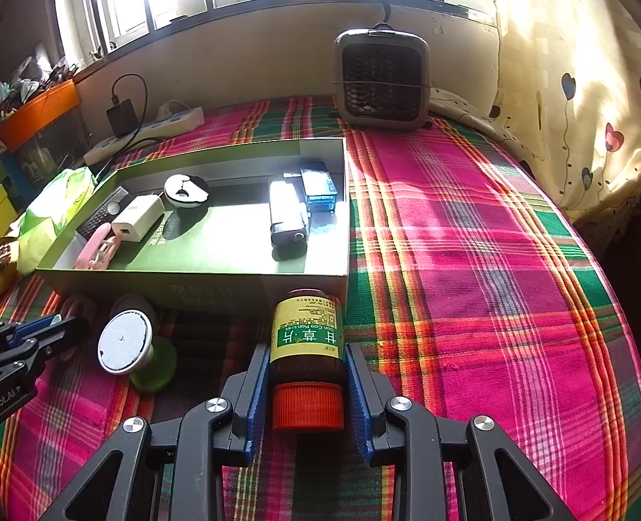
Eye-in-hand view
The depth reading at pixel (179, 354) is 5 inches.
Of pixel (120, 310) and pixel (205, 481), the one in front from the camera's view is pixel (205, 481).
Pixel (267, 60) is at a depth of 17 inches.
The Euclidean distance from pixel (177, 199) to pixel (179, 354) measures 5 inches.
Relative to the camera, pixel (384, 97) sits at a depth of 12 inches.
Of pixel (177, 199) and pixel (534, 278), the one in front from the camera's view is pixel (534, 278).
